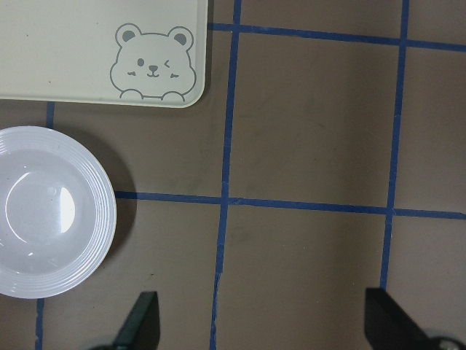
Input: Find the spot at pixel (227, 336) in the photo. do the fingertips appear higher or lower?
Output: Higher
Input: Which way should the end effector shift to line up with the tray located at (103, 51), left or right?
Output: Left
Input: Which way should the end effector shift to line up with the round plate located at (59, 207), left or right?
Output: Left
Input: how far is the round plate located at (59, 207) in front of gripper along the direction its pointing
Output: Roughly 30.3 centimeters
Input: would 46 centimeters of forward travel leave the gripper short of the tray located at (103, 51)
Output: No
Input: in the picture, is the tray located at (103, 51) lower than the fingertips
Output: No
